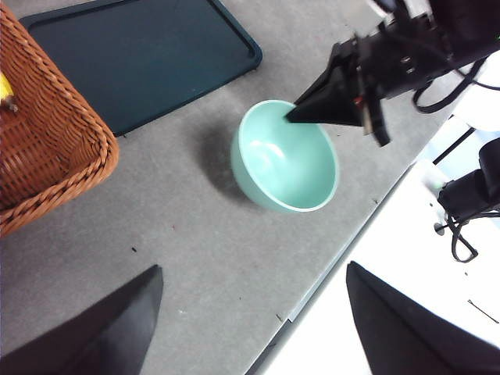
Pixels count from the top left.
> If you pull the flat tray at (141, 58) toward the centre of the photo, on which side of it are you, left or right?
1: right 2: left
1
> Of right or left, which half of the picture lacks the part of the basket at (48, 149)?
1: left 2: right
2
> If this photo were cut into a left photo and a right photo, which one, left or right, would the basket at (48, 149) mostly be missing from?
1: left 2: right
2
